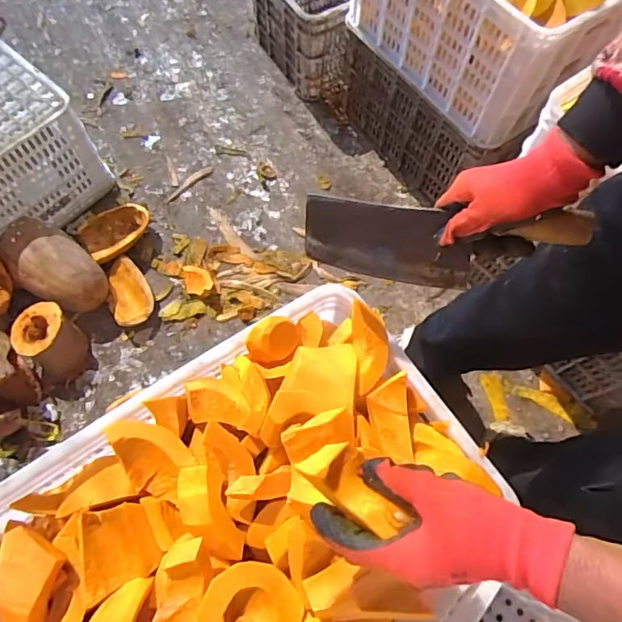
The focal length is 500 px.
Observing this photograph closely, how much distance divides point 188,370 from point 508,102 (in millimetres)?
810

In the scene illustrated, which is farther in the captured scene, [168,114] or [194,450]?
[168,114]

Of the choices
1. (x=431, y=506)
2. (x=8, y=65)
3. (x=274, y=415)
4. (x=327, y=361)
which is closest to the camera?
(x=431, y=506)

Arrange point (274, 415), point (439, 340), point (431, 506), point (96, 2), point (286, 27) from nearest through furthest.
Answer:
point (431, 506) → point (274, 415) → point (439, 340) → point (286, 27) → point (96, 2)

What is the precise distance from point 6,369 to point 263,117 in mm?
906

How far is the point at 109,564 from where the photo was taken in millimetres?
502

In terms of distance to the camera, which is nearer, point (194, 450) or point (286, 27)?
point (194, 450)

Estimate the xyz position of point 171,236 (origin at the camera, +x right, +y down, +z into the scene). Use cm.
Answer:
(-34.5, -18.5, 123.0)

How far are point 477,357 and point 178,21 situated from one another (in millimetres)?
1365

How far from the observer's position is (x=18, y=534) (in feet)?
1.688

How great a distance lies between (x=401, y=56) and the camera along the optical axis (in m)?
1.112

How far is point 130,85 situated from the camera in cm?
139.4

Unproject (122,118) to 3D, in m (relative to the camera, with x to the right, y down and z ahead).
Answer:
(-0.513, -0.524, 1.351)

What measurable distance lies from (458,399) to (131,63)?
1279 millimetres

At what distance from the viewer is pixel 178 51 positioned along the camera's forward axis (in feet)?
4.746

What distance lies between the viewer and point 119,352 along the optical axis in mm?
1108

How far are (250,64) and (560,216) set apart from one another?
4.166 feet

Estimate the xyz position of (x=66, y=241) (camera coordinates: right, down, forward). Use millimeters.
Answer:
(-532, -152, 1080)

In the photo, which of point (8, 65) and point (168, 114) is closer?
point (8, 65)

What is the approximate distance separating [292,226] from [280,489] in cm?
86.7

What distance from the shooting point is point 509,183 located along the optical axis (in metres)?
0.412

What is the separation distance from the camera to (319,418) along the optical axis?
50.5 cm

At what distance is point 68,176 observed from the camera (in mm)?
1144
